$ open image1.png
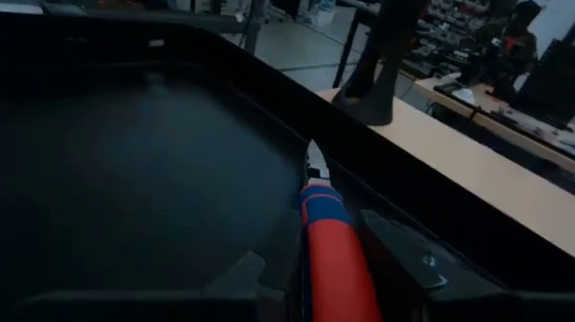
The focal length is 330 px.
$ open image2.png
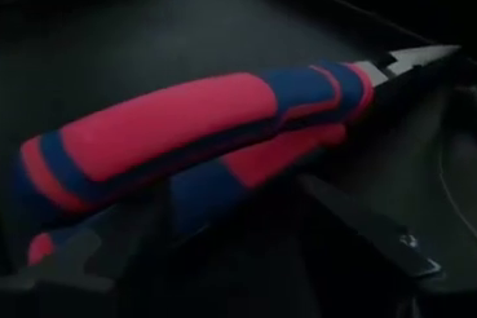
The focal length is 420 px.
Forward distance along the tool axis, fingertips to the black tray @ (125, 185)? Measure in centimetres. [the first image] 7.1 cm
